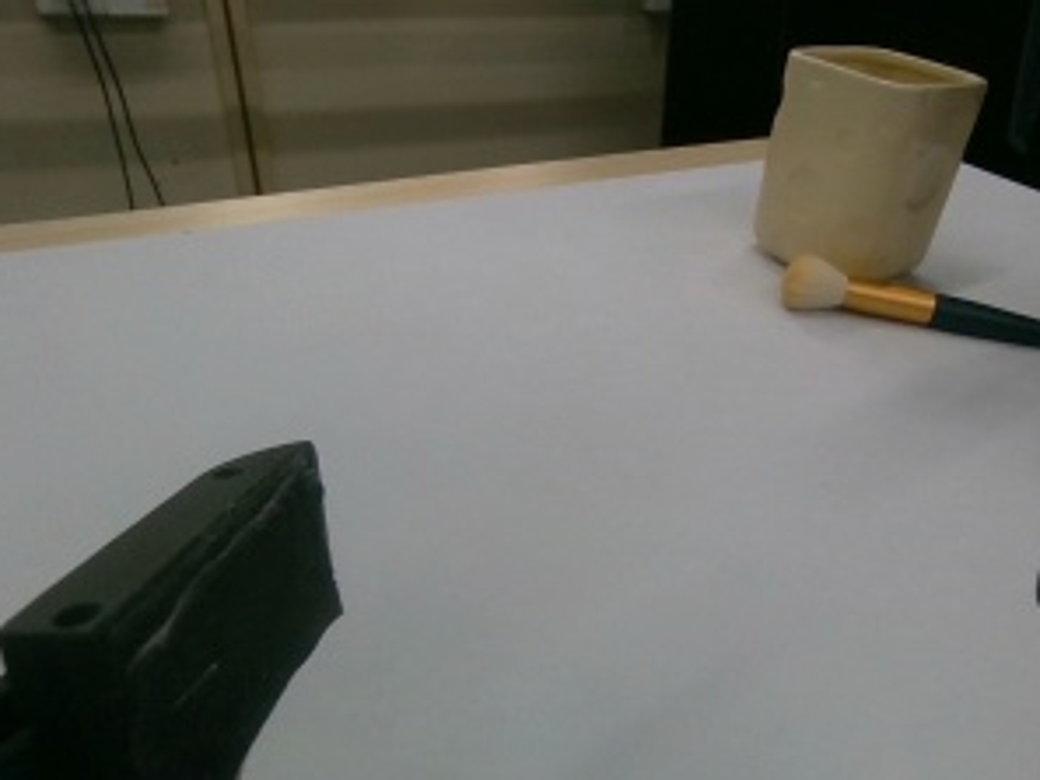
the gold ferrule at pixel x=894, y=302 depth (from camera) (mm):
386
the cup observed depth (mm):
361
the cup span across (mm):
94
